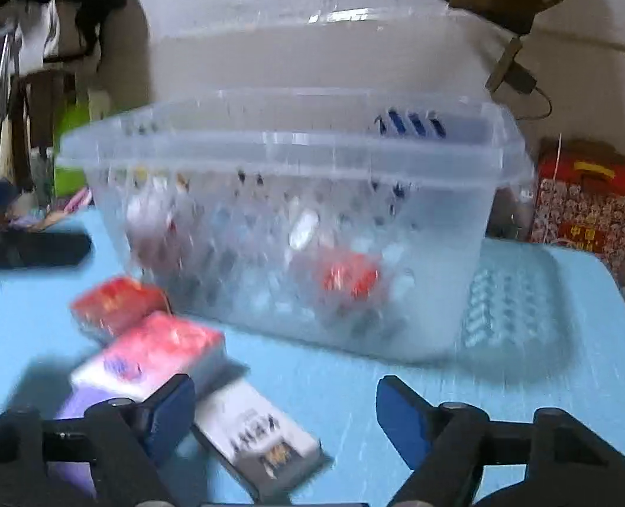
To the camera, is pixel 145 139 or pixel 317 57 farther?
pixel 317 57

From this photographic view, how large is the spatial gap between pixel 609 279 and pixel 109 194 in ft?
1.284

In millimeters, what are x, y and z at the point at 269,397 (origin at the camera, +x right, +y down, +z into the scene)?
(-22, 75, 221)

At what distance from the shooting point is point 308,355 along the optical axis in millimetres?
251

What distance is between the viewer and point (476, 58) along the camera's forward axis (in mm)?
856

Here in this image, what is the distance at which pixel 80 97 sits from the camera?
1.222m

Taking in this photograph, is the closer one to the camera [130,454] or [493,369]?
[130,454]

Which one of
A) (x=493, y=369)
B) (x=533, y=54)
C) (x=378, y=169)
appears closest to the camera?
(x=378, y=169)

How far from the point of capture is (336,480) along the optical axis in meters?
0.175

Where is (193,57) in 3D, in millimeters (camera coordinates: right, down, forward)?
(-313, -534, 1074)

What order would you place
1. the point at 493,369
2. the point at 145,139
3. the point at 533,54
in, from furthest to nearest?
the point at 533,54 > the point at 493,369 > the point at 145,139

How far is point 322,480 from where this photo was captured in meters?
0.175

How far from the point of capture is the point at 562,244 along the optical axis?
90.9cm

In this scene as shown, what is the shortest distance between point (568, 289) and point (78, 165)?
35.8cm

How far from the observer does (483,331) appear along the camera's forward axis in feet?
0.872

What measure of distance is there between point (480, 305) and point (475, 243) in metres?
0.105

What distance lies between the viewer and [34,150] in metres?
1.256

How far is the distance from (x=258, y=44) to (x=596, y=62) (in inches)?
31.45

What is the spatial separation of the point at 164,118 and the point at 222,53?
2.645ft

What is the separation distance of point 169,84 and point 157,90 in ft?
0.161

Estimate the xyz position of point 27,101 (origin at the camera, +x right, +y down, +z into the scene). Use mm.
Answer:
(-1006, -563, 1271)

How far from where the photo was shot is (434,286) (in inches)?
8.30
